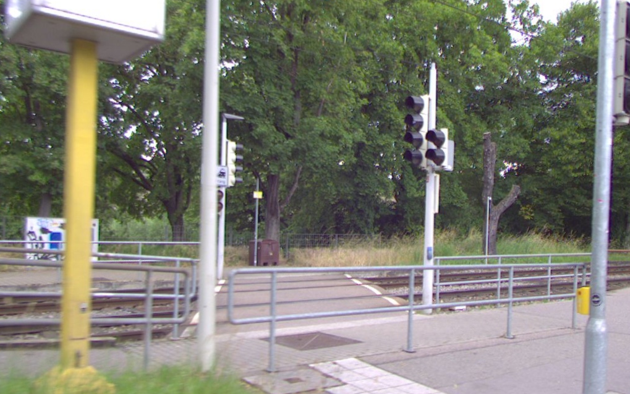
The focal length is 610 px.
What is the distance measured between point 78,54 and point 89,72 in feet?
0.41

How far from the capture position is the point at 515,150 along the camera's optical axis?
1220 inches

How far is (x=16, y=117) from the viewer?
63.7 ft

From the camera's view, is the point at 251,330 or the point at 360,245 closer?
the point at 251,330

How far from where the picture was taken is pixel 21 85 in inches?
758

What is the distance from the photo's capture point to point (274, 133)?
20.3 m

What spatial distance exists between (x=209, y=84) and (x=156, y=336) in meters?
4.06

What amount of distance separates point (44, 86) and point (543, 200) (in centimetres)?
2418

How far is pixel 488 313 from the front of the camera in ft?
32.1

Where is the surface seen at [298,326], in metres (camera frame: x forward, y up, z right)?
(8.13, -1.67, -0.22)

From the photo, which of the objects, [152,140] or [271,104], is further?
[152,140]

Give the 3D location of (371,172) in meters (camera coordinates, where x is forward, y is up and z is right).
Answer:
(29.69, 1.11, 2.76)

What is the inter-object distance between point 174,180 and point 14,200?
7981 millimetres

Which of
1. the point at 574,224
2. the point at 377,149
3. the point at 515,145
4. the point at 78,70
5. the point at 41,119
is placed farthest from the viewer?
the point at 574,224

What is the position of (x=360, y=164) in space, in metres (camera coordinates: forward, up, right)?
(30.14, 1.50, 2.25)

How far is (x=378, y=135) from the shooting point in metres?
26.8

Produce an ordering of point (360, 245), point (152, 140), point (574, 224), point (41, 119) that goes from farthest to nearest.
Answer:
1. point (574, 224)
2. point (152, 140)
3. point (360, 245)
4. point (41, 119)

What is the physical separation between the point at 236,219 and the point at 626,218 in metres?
27.9

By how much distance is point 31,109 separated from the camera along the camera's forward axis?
19316 mm

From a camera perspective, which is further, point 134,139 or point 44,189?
point 134,139

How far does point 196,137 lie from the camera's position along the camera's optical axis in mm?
19076

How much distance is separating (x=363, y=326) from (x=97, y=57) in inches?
210

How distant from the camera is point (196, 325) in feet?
27.5
